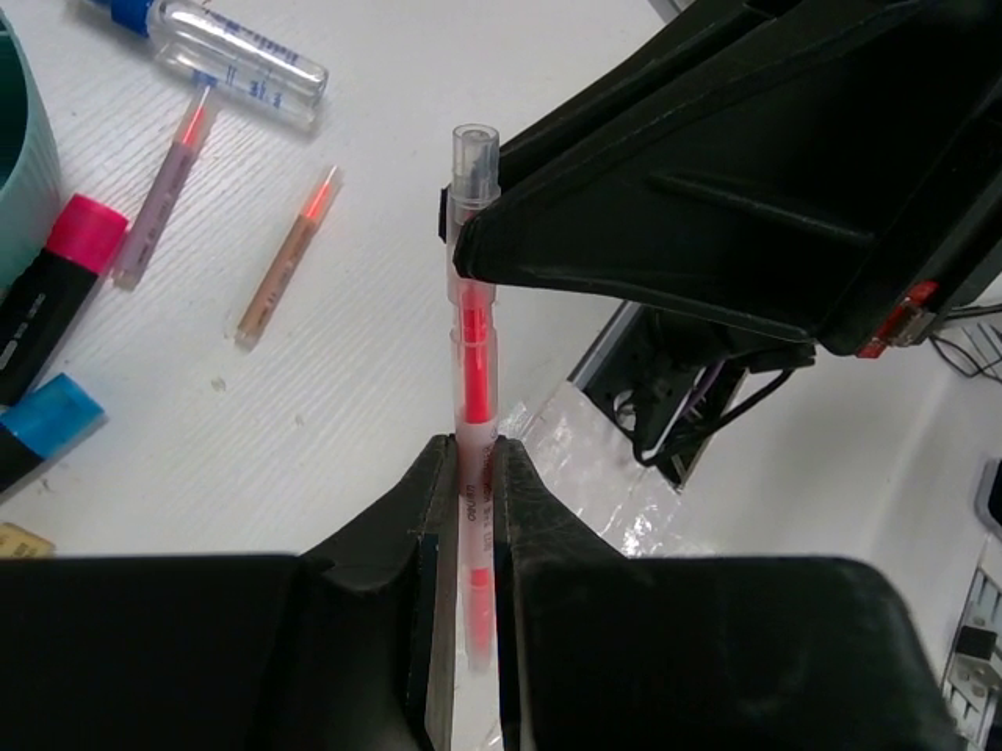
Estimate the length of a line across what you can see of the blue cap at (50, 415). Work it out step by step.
True span ≈ 2.7 cm
Edges: (33, 392), (70, 441)
Span in pixels = √((70 - 33)² + (441 - 392)²) = 61 px
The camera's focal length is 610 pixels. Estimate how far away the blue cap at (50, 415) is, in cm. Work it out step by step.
Depth = focal length · true span / span in pixels = 610 · 2.7 / 61 = 27.0 cm
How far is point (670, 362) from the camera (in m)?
0.454
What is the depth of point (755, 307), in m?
0.129
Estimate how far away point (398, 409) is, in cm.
37.0
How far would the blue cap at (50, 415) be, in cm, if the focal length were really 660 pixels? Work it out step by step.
Depth = focal length · true span / span in pixels = 660 · 2.7 / 61 = 29.2 cm
